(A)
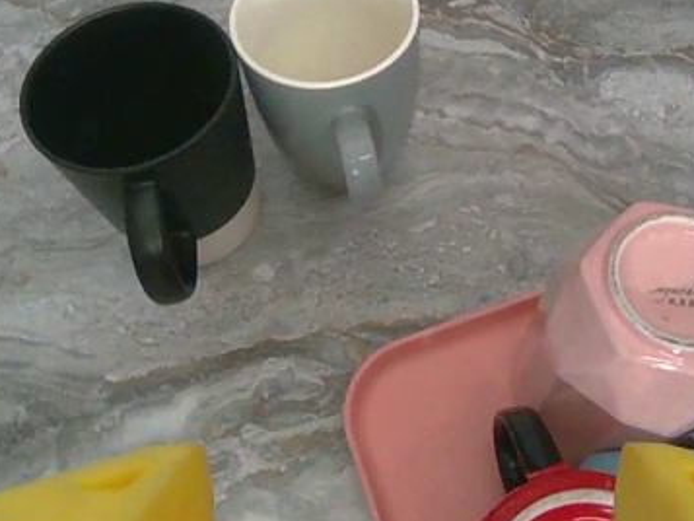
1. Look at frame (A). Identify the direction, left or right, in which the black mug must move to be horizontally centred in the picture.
right
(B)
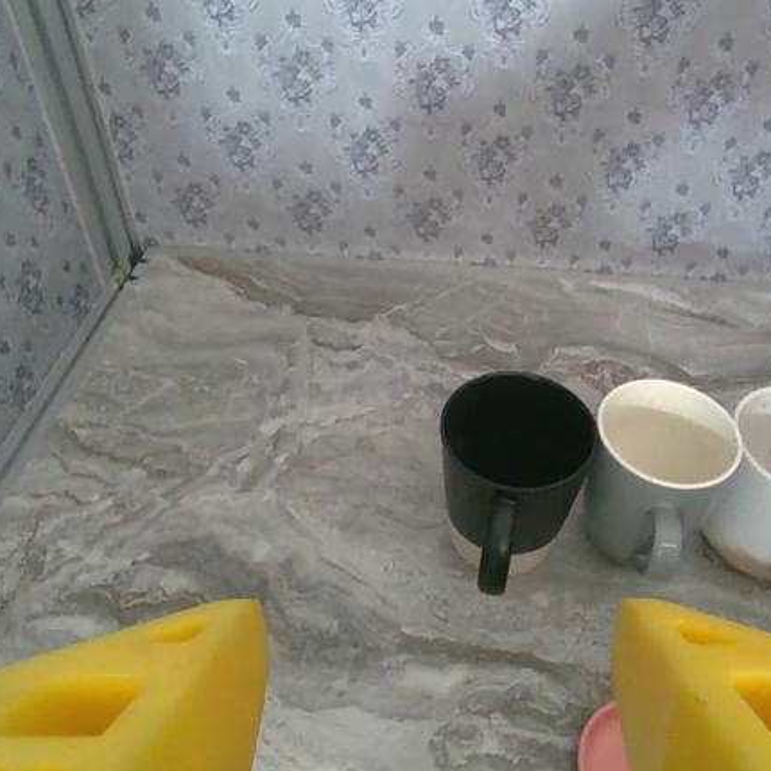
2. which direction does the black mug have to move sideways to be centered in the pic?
left
